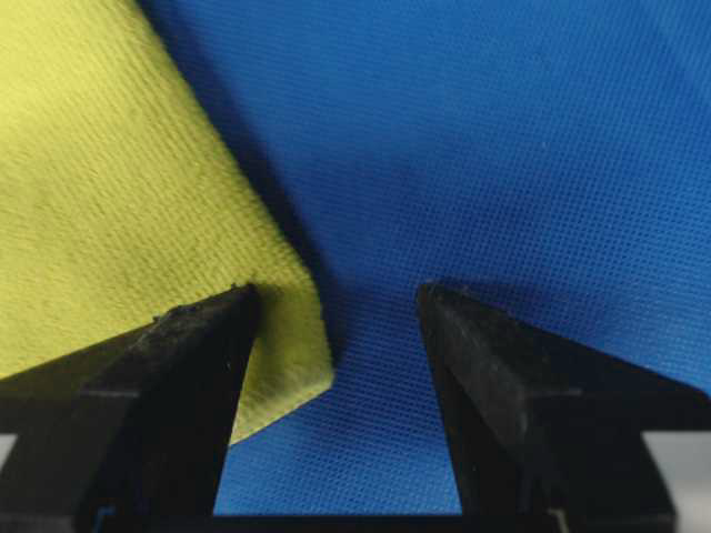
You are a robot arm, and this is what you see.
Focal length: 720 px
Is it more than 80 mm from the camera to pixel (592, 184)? Yes
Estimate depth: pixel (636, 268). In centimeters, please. Approximately 16.0 cm
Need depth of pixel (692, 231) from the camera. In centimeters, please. Approximately 15.8 cm
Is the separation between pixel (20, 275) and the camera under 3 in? No
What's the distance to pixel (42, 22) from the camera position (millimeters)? Approximately 163 mm
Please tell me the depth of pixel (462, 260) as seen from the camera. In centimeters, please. Approximately 16.3 cm
